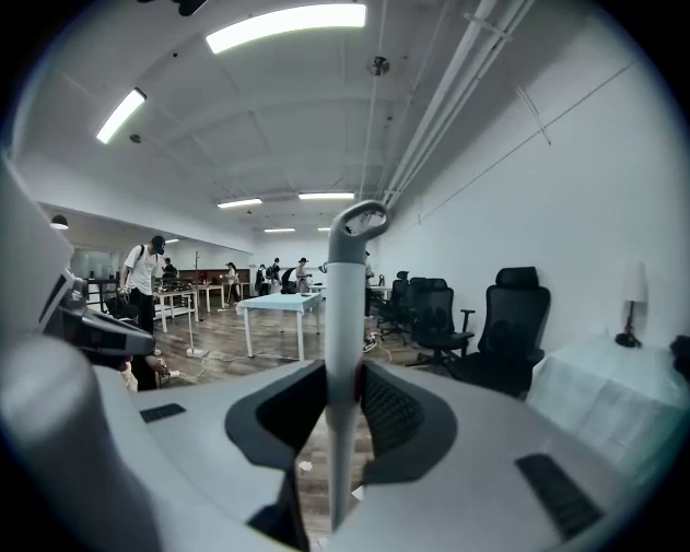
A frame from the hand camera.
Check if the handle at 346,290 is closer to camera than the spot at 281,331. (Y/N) Y
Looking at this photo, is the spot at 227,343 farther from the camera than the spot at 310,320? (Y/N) N
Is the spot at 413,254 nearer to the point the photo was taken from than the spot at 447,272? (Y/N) N
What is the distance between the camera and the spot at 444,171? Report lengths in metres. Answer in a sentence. It's roughly 2.01 metres from the lens.
